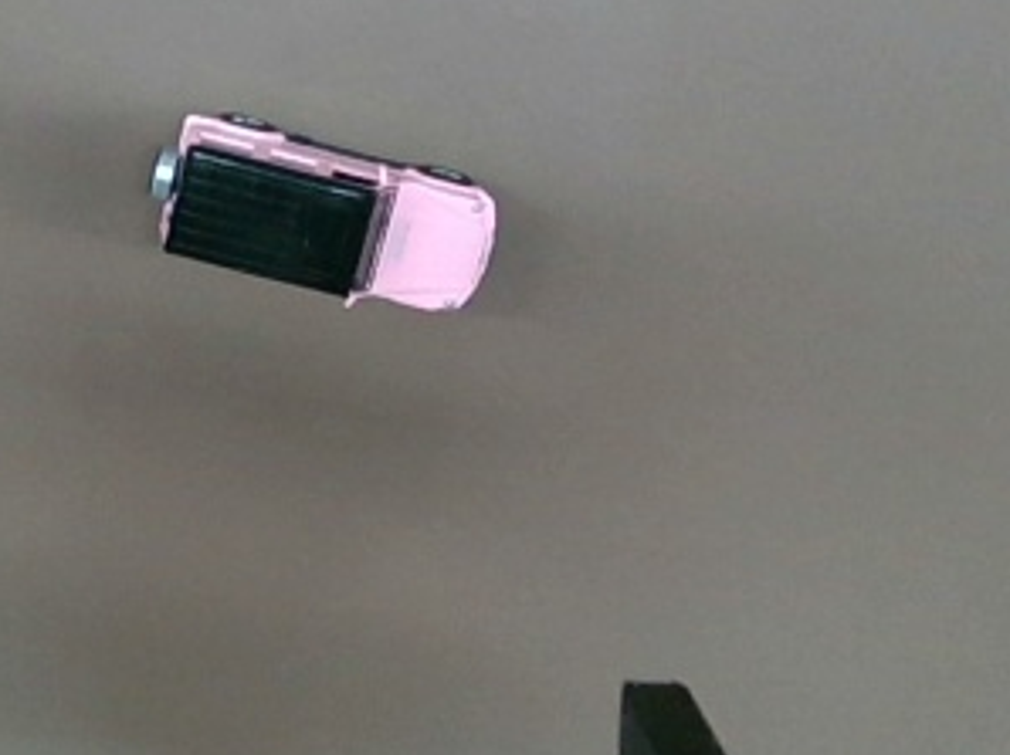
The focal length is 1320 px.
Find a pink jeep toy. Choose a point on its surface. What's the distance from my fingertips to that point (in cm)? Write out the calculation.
Where the fingertips would meet: pixel (236, 710), depth ≈ 16.4 cm
Pink jeep toy: pixel (266, 201), depth ≈ 47.4 cm
Ahead = object depth - fingertip depth = 47.4 - 16.4 = 31.0 cm
Right of the fingertips ≈ -0.9 cm
Down from the fingertips ≈ -6.7 cm
Straight-line distance = √(ahead² + right² + down²) = √(31.0² + (-0.9)² + (-6.7)²) = 31.7 cm
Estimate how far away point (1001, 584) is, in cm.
55.8
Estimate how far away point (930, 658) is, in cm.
56.5
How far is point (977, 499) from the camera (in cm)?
54.9
